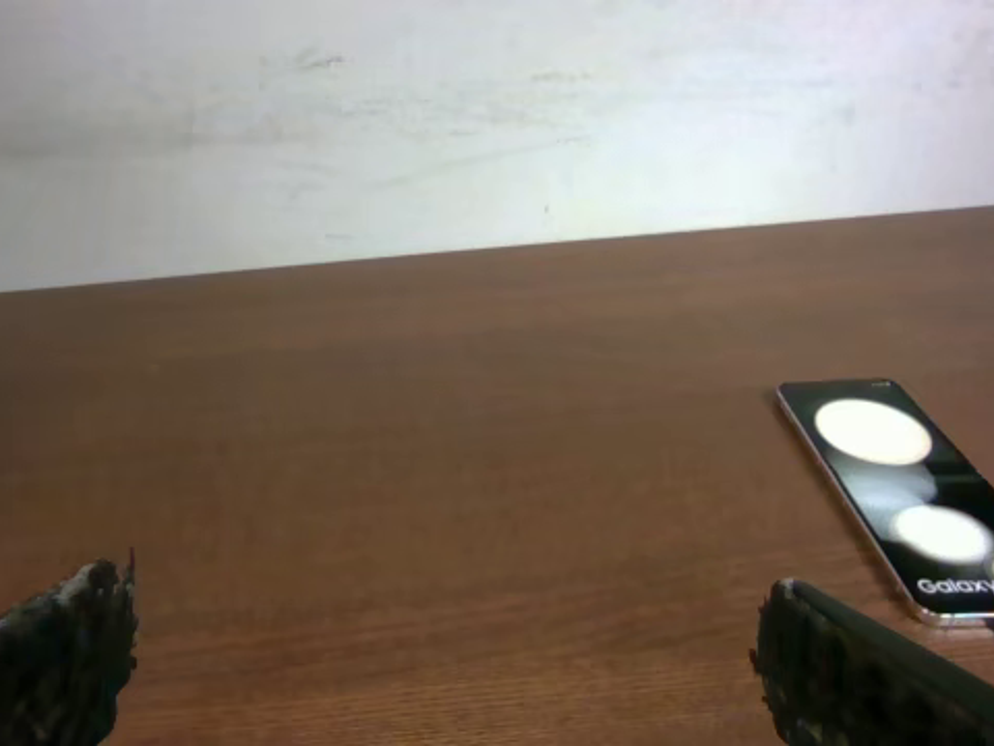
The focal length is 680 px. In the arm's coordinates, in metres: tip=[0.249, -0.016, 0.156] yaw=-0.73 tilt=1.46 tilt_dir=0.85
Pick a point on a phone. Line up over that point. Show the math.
Phone: pixel (976, 568)
Going straight down, the gripper lands: below the image
Gap right in the image ≈ 0.215 m
Gap up in the image ≈ 0.139 m
Image right, in the arm's axes = (cos(yaw), sin(yaw)) = (cos(-0.73), sin(-0.73)) = (0.745, -0.667)
Image up, in the arm's axes = (-sin(yaw), cos(yaw)) = (0.667, 0.745)
Move = gap right * image right + gap up * image up = 0.215 * (0.745, -0.667) + 0.139 * (0.667, 0.745) = (0.253, -0.040) m
Target = tip + move = (0.249, -0.016) + (0.253, -0.040) = (0.502, -0.056) m
Length of the move = sqrt(0.253^2 + (-0.040)^2) = 0.256 m
Lined up before moving (within 0.02 m)? 0.256 >= 0.02, so no
